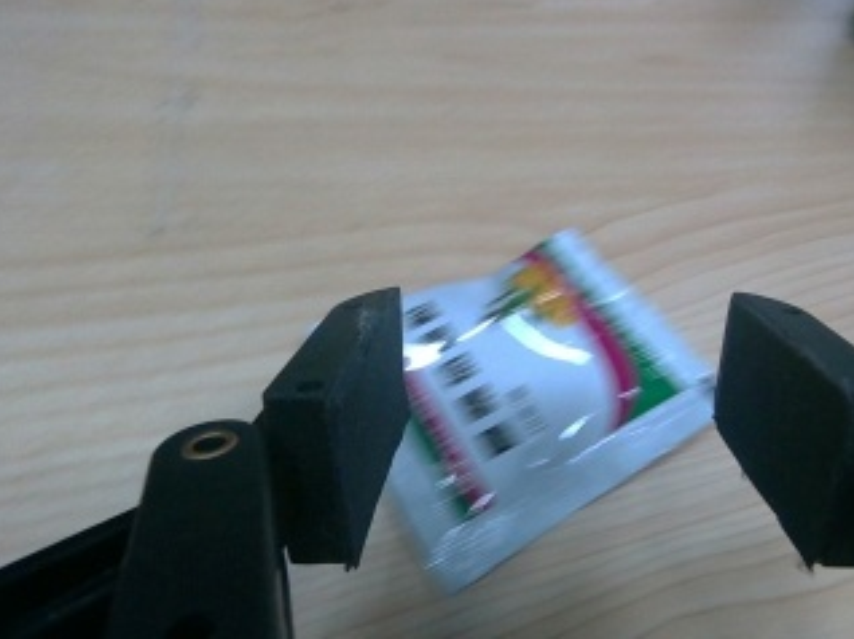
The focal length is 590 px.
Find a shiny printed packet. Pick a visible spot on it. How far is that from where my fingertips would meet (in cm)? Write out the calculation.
Where the fingertips would meet: pixel (559, 355), depth ~ 11.4 cm
Shiny printed packet: pixel (533, 398), depth ~ 14.2 cm
Forward = object depth - fingertip depth = 14.2 - 11.4 = 2.8 cm
Right of the fingertips ~ -0.4 cm
Down from the fingertips ~ 1.2 cm
Total distance = sqrt(forward**2 + right**2 + down**2) = sqrt(2.8**2 + (-0.4)**2 + 1.2**2) = 3.1 cm
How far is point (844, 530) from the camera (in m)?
0.074
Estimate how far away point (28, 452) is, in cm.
12.2
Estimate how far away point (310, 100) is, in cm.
21.1
